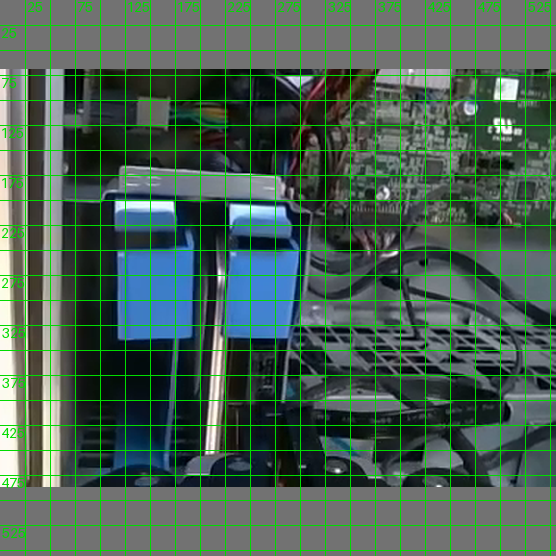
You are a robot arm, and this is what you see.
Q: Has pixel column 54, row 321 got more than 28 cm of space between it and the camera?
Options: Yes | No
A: No
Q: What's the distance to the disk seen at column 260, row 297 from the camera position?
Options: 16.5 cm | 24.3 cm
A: 16.5 cm
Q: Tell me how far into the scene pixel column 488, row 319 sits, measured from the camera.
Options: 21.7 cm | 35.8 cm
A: 35.8 cm
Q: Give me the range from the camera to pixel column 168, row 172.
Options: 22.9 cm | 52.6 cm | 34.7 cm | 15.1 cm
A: 15.1 cm
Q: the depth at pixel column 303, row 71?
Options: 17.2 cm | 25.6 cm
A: 25.6 cm
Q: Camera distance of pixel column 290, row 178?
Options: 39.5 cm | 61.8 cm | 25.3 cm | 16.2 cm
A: 25.3 cm
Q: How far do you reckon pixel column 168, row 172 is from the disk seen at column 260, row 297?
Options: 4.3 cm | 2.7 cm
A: 4.3 cm
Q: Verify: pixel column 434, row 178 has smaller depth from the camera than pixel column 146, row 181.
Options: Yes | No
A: No
